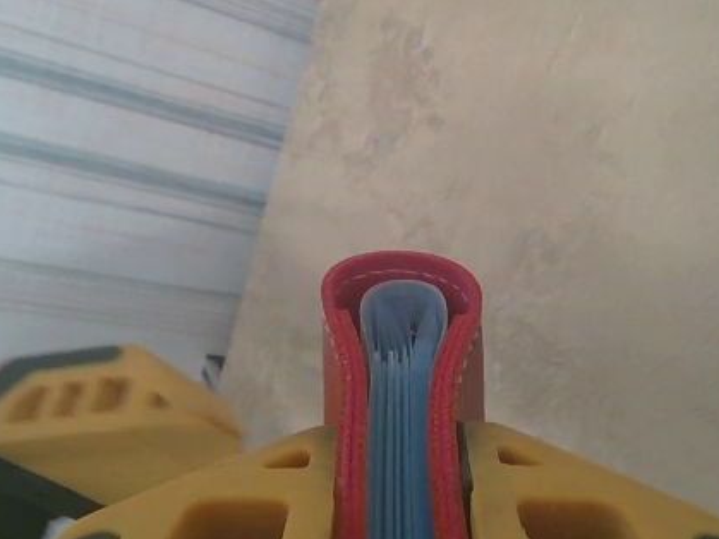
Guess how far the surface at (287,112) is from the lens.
0.713 m
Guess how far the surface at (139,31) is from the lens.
0.640 m
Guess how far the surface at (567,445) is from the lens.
0.276 m
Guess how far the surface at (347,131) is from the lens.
0.523 m
